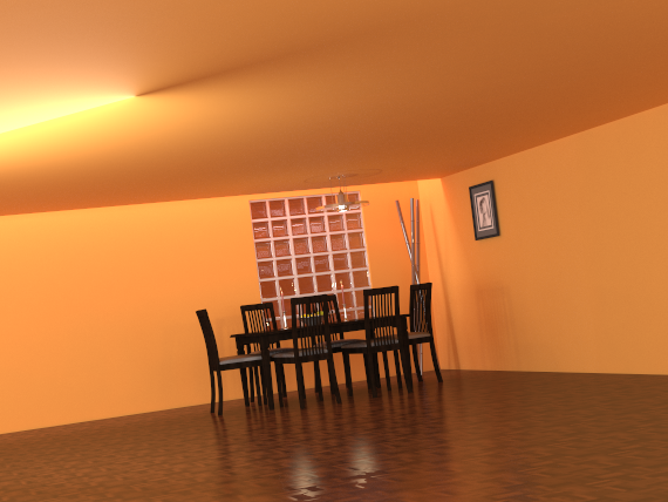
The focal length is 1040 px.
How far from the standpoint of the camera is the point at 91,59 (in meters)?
3.76

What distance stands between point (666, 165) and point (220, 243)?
3.78 meters

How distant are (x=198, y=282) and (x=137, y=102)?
4.43m

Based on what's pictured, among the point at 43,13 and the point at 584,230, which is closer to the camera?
the point at 43,13

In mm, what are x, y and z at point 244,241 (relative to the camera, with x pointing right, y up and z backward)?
(-788, 88, -9114)

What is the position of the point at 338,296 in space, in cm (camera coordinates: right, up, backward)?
(3, -41, -943)

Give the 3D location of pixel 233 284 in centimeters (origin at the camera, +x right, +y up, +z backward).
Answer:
(-87, -29, -904)

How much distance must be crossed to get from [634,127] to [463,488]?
157 inches

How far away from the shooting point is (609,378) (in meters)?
7.19

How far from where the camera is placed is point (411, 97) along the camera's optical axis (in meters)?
5.41

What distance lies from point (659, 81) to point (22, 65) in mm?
3670

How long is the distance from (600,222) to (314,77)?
11.5ft

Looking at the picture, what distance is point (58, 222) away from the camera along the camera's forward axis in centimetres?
848

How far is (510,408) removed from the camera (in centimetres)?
608

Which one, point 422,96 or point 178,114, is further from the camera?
point 422,96

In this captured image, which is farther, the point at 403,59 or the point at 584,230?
the point at 584,230

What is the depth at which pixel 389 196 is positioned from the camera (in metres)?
9.71

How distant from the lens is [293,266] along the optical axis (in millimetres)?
9281

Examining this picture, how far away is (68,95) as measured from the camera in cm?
427

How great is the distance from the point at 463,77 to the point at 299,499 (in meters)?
2.24

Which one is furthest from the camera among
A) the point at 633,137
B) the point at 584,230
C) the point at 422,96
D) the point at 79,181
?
the point at 584,230

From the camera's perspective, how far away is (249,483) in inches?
173

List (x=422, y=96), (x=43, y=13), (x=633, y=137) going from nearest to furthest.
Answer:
(x=43, y=13)
(x=422, y=96)
(x=633, y=137)
